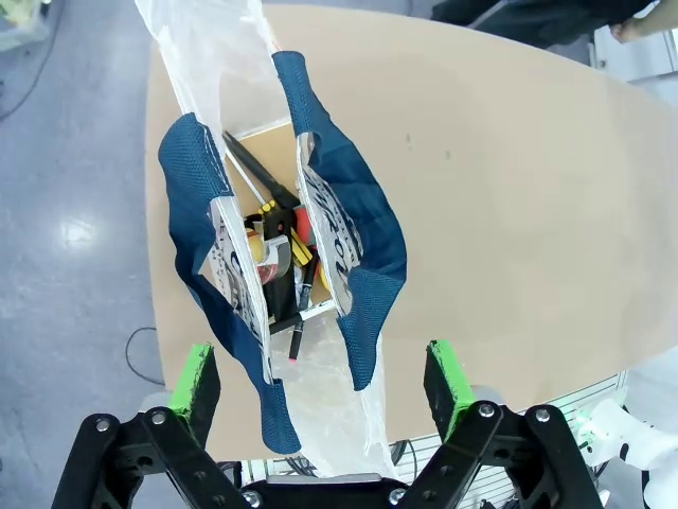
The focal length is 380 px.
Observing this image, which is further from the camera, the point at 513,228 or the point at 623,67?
the point at 623,67

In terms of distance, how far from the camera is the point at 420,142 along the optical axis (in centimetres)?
45.6

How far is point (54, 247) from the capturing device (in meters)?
1.113

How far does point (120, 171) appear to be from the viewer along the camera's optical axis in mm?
1144

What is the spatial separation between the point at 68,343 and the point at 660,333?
1.827 meters

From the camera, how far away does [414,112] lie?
0.450 m

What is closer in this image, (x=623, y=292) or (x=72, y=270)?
(x=623, y=292)

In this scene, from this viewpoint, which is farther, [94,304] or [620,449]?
[94,304]

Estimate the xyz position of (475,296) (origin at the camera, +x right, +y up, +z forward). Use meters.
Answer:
(0.176, -0.033, 0.501)

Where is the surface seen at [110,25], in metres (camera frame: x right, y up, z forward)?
(-0.897, 0.937, 1.039)

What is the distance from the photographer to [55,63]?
1.004 meters

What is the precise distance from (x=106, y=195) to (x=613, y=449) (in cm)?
176.6

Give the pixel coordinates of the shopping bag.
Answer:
[350, 245]

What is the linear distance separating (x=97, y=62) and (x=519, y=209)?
1.467m

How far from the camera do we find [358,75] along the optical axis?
16.86 inches

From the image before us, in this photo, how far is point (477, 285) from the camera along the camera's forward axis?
50.0cm

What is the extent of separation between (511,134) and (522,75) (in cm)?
10.2

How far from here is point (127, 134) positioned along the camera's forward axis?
3.711 ft
